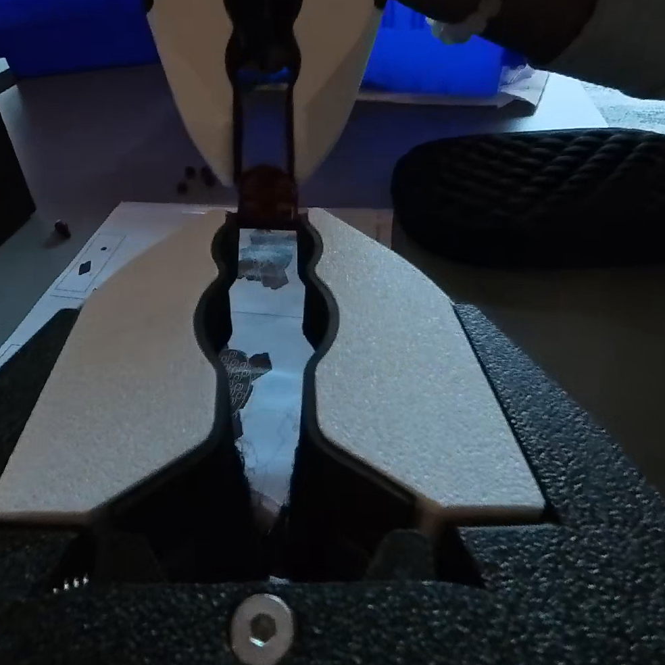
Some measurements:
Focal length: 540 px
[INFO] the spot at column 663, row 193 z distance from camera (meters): 0.299
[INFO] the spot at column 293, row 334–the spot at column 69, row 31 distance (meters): 0.495
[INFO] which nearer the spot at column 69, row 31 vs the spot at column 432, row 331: spot at column 432, row 331
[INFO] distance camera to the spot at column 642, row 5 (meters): 0.271
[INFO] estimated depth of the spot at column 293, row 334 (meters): 0.251
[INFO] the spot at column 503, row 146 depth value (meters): 0.345
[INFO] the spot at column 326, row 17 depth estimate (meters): 0.145
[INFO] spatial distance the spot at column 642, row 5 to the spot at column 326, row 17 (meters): 0.213
